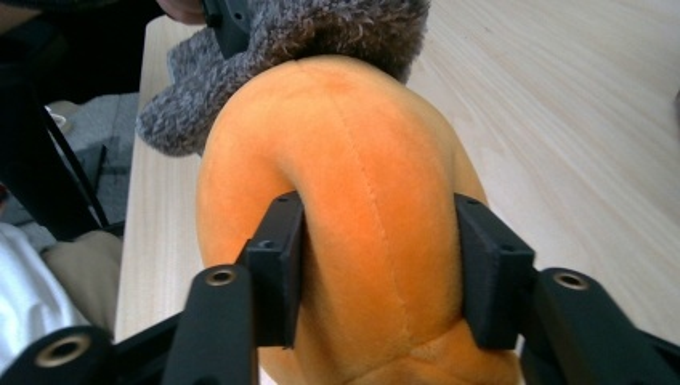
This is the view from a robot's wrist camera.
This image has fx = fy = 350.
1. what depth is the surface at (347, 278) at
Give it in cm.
About 7.6 cm.
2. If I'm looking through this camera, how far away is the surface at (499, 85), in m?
About 0.287 m.
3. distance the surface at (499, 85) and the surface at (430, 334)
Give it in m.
About 0.268 m.
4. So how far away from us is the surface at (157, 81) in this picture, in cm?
About 34.6 cm.
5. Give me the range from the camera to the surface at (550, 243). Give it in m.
About 0.194 m.
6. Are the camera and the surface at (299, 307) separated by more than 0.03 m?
Yes.
